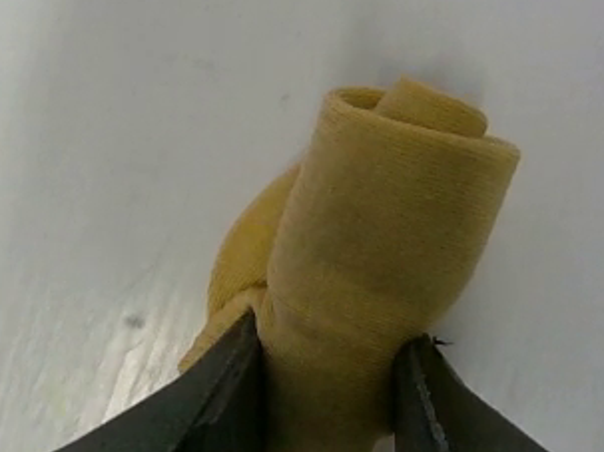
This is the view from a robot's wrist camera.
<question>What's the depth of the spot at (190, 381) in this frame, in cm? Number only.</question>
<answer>10.9</answer>
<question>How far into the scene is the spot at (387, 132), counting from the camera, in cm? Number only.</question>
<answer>11.4</answer>
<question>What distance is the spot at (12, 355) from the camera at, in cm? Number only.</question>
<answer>16.1</answer>
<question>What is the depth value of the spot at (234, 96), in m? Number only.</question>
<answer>0.158</answer>
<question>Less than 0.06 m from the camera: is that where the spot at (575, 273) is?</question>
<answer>No</answer>
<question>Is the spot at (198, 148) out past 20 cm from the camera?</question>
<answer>No</answer>
